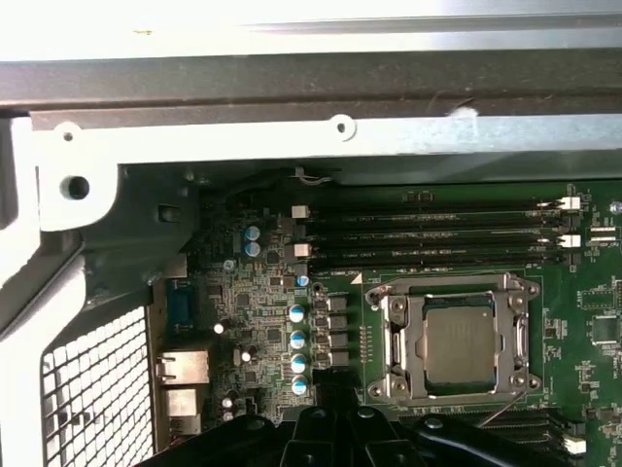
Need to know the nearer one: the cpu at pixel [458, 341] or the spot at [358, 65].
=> spot at [358, 65]
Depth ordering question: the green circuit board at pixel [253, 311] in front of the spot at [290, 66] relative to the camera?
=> No.
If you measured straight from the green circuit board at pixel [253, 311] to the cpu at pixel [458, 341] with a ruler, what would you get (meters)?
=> 0.118
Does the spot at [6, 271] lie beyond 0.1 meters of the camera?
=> No.
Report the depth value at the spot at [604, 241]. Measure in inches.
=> 8.9
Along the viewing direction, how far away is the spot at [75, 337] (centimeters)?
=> 12.7
